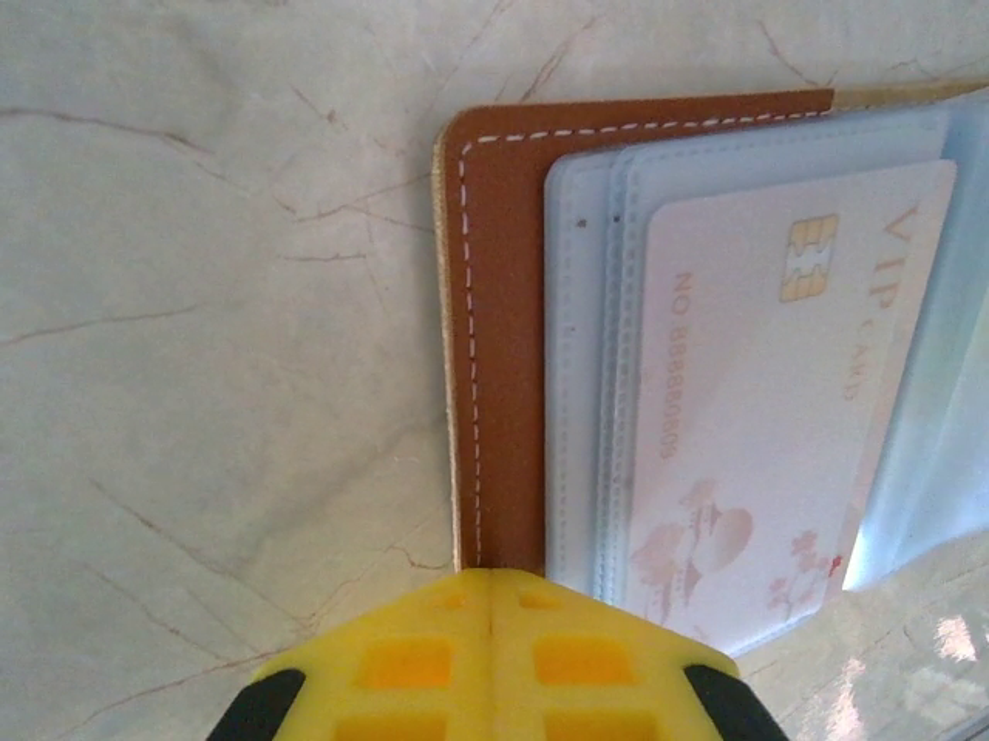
Is the whitish VIP card located at x=773, y=419 found on the right side of the jaws from the camera's view? Answer yes or no.

yes

Given the gripper's current pointing direction, how far ahead of the fingertips is the whitish VIP card located at x=773, y=419? I need it in centimetres. Tell me briefly.

About 1.1 cm, forward only.

